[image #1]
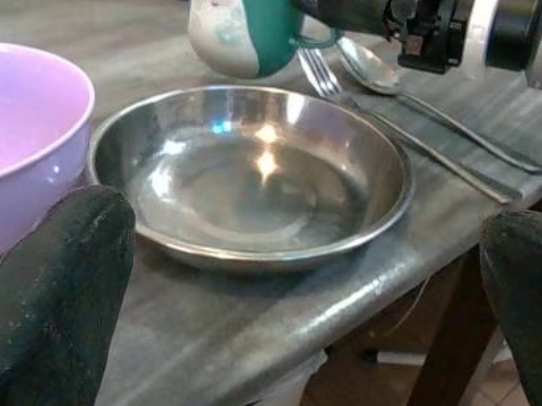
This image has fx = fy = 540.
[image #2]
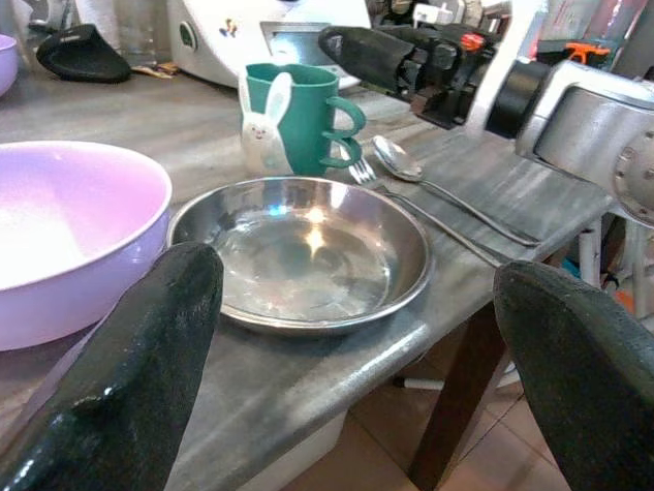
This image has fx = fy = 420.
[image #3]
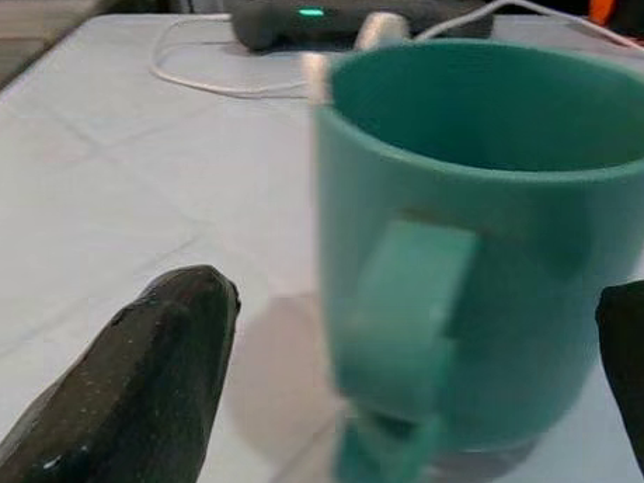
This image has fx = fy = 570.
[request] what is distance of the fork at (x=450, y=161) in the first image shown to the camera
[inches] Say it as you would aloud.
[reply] Thirteen inches
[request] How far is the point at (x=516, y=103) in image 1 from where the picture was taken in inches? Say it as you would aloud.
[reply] Sixteen inches
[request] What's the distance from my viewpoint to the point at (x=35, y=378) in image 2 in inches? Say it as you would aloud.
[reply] Seven inches
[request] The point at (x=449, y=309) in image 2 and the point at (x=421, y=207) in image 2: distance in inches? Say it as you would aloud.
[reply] Five inches
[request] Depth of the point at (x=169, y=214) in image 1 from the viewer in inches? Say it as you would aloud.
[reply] Ten inches
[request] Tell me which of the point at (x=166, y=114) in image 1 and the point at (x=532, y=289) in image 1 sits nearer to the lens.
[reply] The point at (x=532, y=289) in image 1
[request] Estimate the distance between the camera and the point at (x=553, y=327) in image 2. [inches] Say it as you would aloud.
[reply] Three inches
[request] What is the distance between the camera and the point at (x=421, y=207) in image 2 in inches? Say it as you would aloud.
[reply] Fourteen inches
